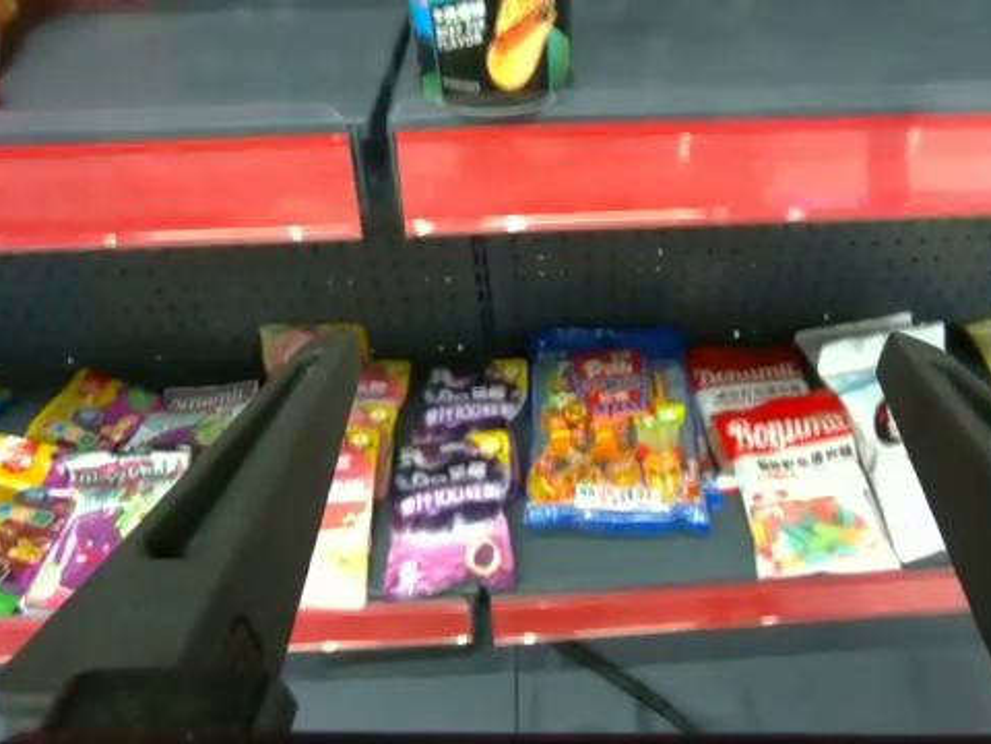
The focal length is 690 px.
The true width of the red snack bag seen at (814,523) is 4.3 inches.
Along its longest axis, the red snack bag seen at (814,523) measures 6.3 inches.
